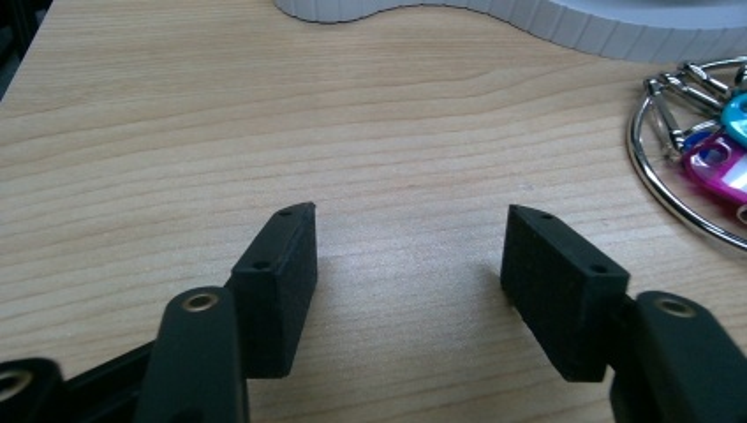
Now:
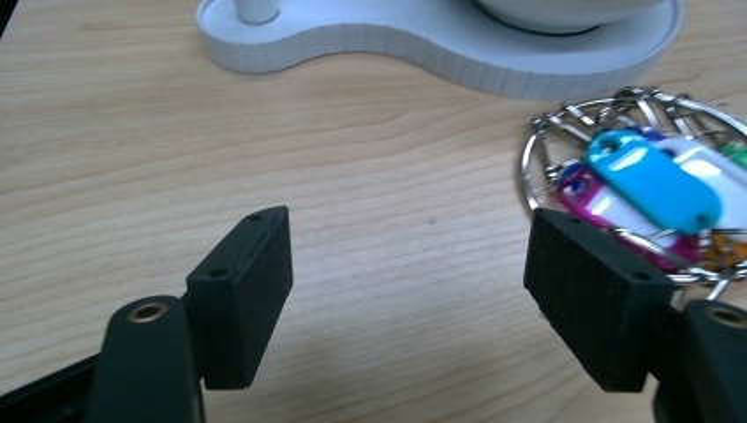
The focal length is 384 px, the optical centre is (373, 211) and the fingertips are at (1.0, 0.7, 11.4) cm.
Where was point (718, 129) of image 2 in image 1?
out of view
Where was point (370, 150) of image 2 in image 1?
[455, 107]
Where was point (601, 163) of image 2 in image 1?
[741, 128]
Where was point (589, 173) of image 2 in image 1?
[723, 141]
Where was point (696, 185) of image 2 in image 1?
out of view
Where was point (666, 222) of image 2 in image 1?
out of view
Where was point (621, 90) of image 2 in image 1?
out of view
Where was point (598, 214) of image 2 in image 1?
[739, 188]
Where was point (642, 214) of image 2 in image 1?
out of view
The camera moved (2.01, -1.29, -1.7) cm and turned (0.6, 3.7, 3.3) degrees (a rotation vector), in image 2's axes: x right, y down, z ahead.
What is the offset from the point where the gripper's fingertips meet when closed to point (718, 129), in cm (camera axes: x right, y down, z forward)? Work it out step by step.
Same point in image 1: out of view, so can't triangulate
Depth ≈ 17.0 cm
Right of the camera = (x − centre x) × depth ÷ focal length = (718 − 373) × 17.0 ÷ 384 = 15.3 cm
Down from the camera = (y − centre y) × depth ÷ focal length = (129 − 211) × 17.0 ÷ 384 = -3.6 cm
From the fingertips = (right, down, depth) − fingertips = (15.3, -3.6, 17.0) − (1.0, 0.7, 11.4) = (14.3, -4.3, 5.6) cm
Between the fingers? no
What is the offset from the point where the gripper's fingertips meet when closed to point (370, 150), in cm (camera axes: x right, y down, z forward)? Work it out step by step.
Same point in image 1: (455, 107)
Lens distortion: small
With the camera's turn undone = (455, 107) rotated by (-0.6, -3.7, -3.3) degrees = (423, 109)
Disparity in x = 423 − 370 = 53 px
Pixels from centre = 423 − 373 = 50 px
Depth = (focal length × move right − pixels from centre × move ahead) ÷ disparity = (384 × 2.01 − 50 × (-1.7)) ÷ 53 = (771.84 − (-85)) ÷ 53 = 856.84 ÷ 53 = 16.2 cm
Right of the camera = (x − centre x) × depth ÷ focal length = (370 − 373) × 16.2 ÷ 384 = -0.1 cm
Down from the camera = (y − centre y) × depth ÷ focal length = (150 − 211) × 16.2 ÷ 384 = -2.6 cm
From the fingertips = (right, down, depth) − fingertips = (-0.1, -2.6, 16.2) − (1.0, 0.7, 11.4) = (-1.1, -3.3, 4.8) cm
Between the fingers? no
